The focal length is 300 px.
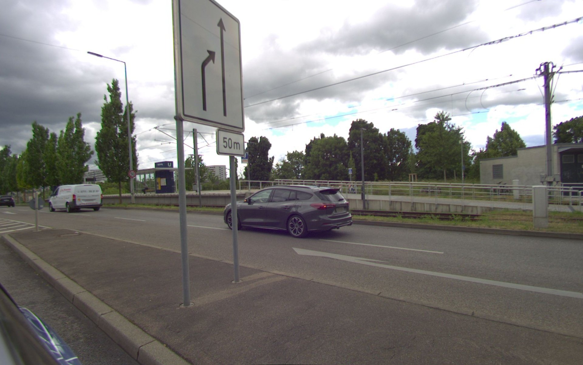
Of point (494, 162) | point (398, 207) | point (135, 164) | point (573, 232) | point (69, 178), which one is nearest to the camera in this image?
point (573, 232)

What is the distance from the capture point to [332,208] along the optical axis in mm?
7750

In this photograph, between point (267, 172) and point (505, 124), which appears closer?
point (505, 124)

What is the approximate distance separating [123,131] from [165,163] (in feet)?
29.2

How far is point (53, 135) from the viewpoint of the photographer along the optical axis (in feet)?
118

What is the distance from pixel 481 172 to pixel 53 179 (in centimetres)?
4666

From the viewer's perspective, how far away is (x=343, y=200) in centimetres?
774

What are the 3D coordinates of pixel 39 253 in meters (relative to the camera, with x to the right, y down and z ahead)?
(-5.26, 1.48, 6.45)

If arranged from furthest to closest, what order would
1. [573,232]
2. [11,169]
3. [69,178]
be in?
1. [11,169]
2. [69,178]
3. [573,232]

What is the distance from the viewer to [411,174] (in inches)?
1663

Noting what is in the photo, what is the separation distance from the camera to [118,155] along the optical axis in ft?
83.1

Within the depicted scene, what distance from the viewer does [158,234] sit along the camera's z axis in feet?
31.8

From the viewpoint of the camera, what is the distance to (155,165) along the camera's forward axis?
3576 centimetres

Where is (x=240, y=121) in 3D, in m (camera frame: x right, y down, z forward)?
(-0.67, -0.83, 4.37)

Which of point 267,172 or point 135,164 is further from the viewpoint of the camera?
point 267,172

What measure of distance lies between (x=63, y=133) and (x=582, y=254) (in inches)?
1800

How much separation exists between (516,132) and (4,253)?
49848 mm

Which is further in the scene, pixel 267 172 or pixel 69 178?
pixel 267 172

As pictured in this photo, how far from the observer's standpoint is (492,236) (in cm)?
798

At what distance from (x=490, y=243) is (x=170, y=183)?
108 feet

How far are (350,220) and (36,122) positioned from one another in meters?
47.4

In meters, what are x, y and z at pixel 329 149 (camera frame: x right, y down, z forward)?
(6.05, -4.46, 43.26)

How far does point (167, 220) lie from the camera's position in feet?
45.9
